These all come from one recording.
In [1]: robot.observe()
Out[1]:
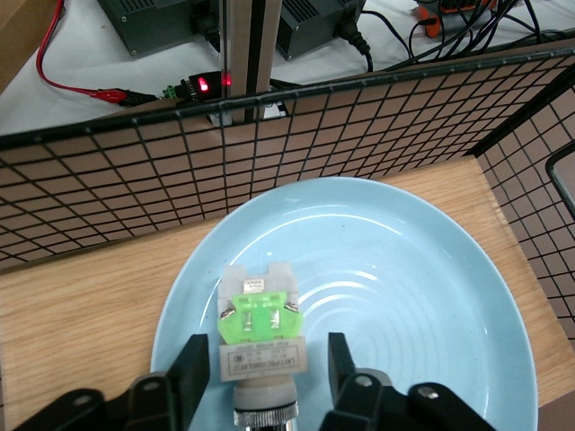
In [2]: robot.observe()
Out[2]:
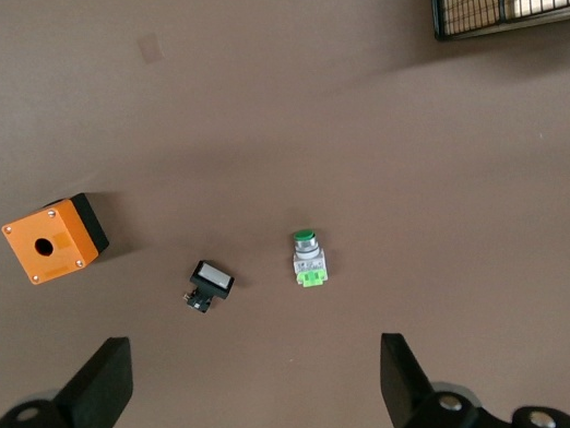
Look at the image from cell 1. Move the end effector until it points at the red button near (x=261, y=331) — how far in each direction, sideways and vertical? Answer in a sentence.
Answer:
To center the red button near (x=261, y=331) on the tool axis, the gripper moves 0.3cm to the left and 1.1cm up.
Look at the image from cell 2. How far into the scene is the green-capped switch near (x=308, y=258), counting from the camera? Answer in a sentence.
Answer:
Relative to the camera, the green-capped switch near (x=308, y=258) sits at a depth of 50.6cm.
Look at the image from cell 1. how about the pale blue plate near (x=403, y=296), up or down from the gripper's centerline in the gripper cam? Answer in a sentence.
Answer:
For pointing at the pale blue plate near (x=403, y=296), the required shift in the wrist image is up.
